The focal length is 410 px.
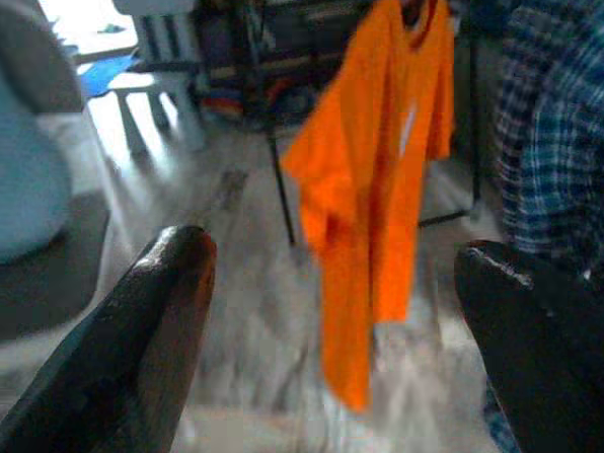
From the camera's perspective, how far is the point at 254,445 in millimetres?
802

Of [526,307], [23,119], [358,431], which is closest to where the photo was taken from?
[526,307]

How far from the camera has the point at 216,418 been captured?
84.3cm

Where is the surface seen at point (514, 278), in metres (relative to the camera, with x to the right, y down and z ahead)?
(0.041, 0.010, 0.078)

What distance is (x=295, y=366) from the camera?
905 millimetres

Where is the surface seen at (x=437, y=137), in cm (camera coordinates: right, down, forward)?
(22.2, -14.6, 67.4)

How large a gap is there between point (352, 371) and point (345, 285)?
0.648ft

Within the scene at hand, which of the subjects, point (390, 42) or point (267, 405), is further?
point (267, 405)

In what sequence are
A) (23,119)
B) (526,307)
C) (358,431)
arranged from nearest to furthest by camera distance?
(526,307) < (23,119) < (358,431)

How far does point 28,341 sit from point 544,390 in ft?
1.922

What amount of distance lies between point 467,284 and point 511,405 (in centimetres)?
2.8

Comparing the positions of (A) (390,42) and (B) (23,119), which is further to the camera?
(B) (23,119)

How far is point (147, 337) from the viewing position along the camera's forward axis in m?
0.063

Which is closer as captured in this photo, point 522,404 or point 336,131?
point 522,404

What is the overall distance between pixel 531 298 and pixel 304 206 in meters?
0.342

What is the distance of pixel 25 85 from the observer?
2.088 feet

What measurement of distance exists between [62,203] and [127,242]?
0.386ft

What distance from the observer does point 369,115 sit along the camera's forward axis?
1.363 feet

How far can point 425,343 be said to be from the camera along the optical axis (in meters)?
0.918

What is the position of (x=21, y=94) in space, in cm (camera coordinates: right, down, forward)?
(-42.6, -20.0, 63.6)

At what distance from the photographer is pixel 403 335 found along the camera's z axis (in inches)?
36.79

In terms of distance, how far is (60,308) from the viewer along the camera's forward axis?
0.546 metres
